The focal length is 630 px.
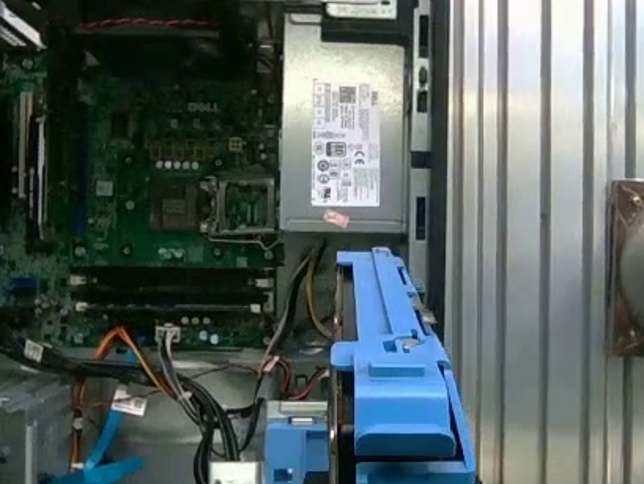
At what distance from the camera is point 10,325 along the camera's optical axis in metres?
0.513

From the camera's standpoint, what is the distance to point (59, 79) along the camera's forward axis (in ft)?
1.570

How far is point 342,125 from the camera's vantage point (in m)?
0.393

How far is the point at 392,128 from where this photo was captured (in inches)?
15.46

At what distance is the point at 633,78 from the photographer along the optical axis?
1.841 ft

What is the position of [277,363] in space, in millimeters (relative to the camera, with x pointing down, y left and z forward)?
(101, 36, 518)

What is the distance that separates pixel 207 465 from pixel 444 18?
33.3 centimetres

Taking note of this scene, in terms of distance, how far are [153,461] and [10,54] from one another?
36.3cm

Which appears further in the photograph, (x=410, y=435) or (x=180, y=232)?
(x=180, y=232)

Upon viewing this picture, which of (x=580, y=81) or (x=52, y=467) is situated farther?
(x=580, y=81)

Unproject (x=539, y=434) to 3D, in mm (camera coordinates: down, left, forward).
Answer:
(174, -197, 553)

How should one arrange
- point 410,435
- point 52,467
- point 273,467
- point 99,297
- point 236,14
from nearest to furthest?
point 410,435 < point 273,467 < point 236,14 < point 52,467 < point 99,297

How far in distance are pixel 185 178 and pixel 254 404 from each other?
19.4 centimetres

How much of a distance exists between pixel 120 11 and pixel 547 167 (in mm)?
375

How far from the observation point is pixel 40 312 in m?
0.519

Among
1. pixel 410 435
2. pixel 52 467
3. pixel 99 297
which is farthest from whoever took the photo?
pixel 99 297

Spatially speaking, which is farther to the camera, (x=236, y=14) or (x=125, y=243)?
(x=125, y=243)

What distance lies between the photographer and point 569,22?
22.09 inches

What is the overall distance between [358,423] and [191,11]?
0.344 metres

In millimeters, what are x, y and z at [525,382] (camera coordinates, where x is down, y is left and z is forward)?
(127, -184, 553)

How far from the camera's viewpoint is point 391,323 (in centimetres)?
14.1

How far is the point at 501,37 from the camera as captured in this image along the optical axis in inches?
22.03

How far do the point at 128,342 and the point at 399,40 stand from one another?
11.79 inches
